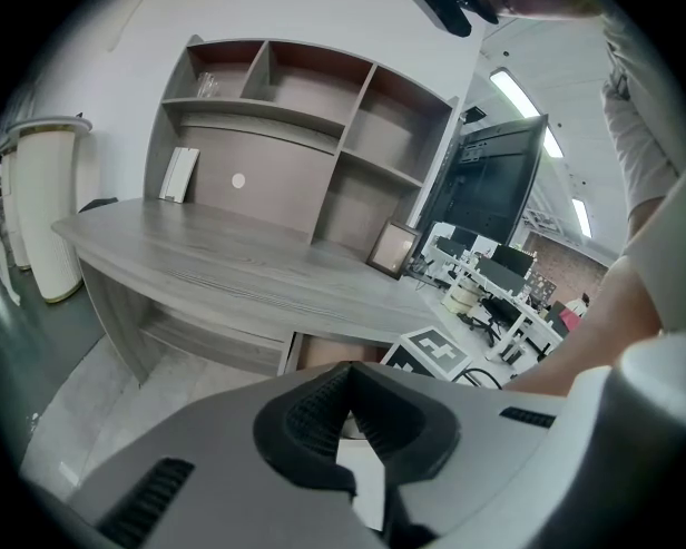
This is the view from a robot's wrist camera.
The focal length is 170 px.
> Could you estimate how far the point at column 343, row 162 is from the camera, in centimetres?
47 centimetres
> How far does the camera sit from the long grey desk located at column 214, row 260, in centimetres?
24 centimetres
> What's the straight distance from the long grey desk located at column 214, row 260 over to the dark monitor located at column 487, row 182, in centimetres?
112 centimetres
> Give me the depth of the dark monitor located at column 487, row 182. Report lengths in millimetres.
634 millimetres
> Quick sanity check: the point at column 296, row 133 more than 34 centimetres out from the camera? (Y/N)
Y
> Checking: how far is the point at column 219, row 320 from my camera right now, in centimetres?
16 centimetres
